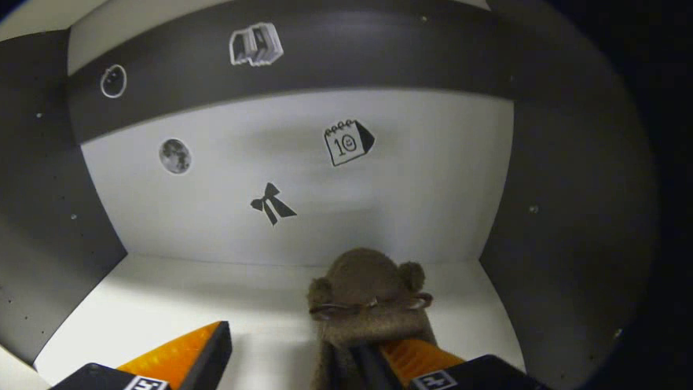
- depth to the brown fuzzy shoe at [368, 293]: 13 centimeters
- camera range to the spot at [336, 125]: 20 centimeters
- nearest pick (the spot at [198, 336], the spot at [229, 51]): the spot at [198, 336]
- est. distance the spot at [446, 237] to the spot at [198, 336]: 25 centimeters
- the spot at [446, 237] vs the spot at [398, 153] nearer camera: the spot at [398, 153]
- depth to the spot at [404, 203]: 24 centimeters
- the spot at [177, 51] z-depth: 16 centimeters
